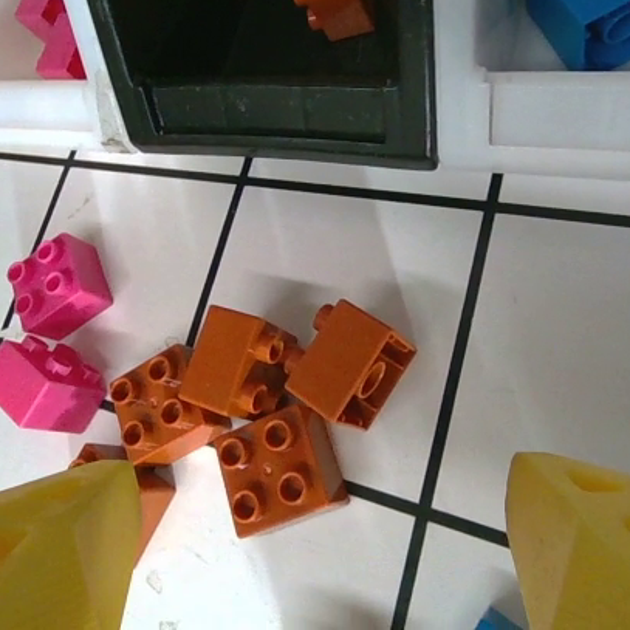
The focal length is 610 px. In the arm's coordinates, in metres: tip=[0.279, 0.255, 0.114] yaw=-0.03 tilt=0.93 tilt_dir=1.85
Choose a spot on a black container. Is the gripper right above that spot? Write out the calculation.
Black container: pixel (262, 104)
Where the gripper would land: (452, 506)
Offset right in the image ≈ -0.042 m
Offset up in the image ≈ 0.126 m
Image right, in the arm's axes = (cos(yaw), sin(yaw)) = (cos(-0.03), sin(-0.03)) = (1.000, -0.030)
Image up, in the arm's axes = (-sin(yaw), cos(yaw)) = (0.030, 1.000)
Move = offset right · image right + offset up · image up = -0.042 · (1.000, -0.030) + 0.126 · (0.030, 1.000) = (-0.038, 0.127) m
New position = tip + move = (0.279, 0.255) + (-0.038, 0.127) = (0.241, 0.382) m
Length of the move = √((-0.038)² + 0.127²) = 0.133 m
Lined up (within 0.02 m)? 0.133 ≥ 0.02, so no
